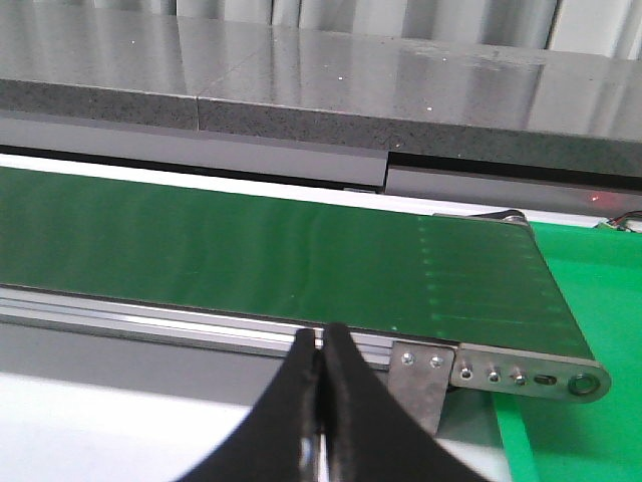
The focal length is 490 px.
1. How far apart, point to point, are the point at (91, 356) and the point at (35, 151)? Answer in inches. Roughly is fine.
About 15 in.
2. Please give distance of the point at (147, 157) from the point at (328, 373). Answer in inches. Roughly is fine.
About 22 in.
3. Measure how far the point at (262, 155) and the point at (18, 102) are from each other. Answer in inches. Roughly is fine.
About 11 in.
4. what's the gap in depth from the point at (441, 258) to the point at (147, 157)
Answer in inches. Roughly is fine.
About 10 in.
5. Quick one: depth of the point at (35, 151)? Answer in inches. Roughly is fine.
About 24 in.
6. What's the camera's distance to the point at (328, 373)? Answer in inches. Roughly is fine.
About 4 in.
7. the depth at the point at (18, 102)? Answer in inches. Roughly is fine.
About 23 in.
